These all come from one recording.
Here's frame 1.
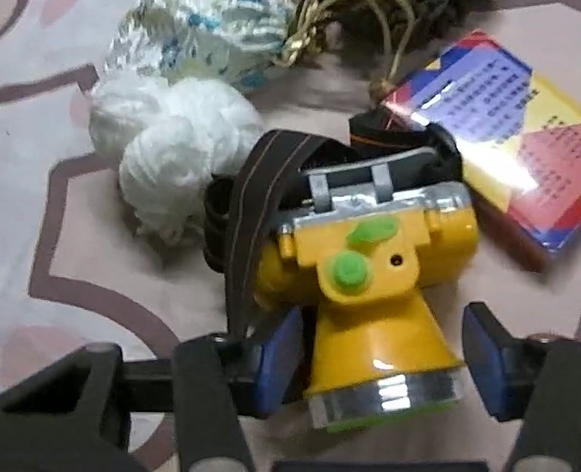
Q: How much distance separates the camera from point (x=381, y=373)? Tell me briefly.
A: The scene depth at point (x=381, y=373) is 14.6 centimetres.
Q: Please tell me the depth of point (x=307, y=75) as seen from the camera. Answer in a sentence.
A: In this image, the depth of point (x=307, y=75) is roughly 24.3 centimetres.
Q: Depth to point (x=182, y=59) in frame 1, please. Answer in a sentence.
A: Along the camera's viewing axis, point (x=182, y=59) in frame 1 is 22.2 centimetres out.
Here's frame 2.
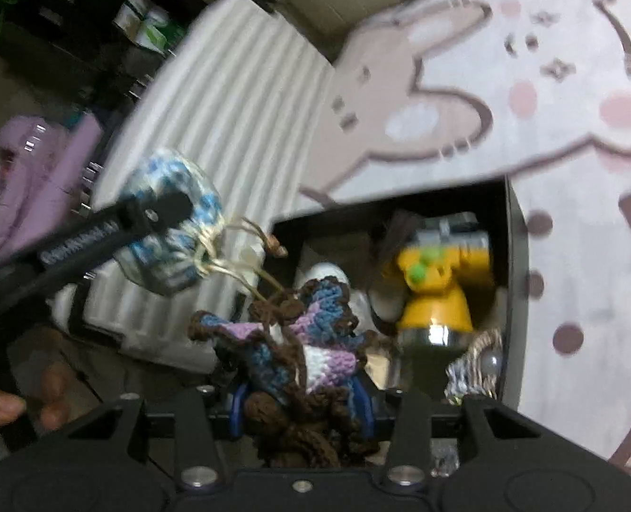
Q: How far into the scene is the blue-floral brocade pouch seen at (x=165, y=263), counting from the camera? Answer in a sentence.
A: The distance from the camera to the blue-floral brocade pouch seen at (x=165, y=263) is 18.8 centimetres.
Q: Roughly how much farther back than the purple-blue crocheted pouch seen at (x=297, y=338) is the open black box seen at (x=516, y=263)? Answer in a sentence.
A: Relative to the purple-blue crocheted pouch seen at (x=297, y=338), the open black box seen at (x=516, y=263) is further back by 4.4 centimetres.
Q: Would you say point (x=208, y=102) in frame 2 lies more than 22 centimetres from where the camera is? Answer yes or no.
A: yes
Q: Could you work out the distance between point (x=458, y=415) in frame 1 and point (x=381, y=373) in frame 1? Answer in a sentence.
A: The Euclidean distance from point (x=458, y=415) in frame 1 to point (x=381, y=373) in frame 1 measures 5.3 centimetres.
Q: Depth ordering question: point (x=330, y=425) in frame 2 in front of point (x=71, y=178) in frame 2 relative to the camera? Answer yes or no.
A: yes
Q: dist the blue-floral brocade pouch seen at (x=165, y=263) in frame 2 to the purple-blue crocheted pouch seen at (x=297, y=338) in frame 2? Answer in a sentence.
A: The distance from the blue-floral brocade pouch seen at (x=165, y=263) in frame 2 to the purple-blue crocheted pouch seen at (x=297, y=338) in frame 2 is 10.9 centimetres.
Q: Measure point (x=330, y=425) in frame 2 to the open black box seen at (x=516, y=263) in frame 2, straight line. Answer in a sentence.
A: Point (x=330, y=425) in frame 2 and the open black box seen at (x=516, y=263) in frame 2 sit about 12.6 centimetres from each other.
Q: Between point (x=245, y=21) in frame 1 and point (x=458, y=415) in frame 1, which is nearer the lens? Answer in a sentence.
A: In the comparison between point (x=458, y=415) in frame 1 and point (x=245, y=21) in frame 1, the closer to the camera is point (x=458, y=415) in frame 1.
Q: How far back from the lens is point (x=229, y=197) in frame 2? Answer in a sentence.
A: The estimated depth of point (x=229, y=197) in frame 2 from the camera is 36.0 centimetres.
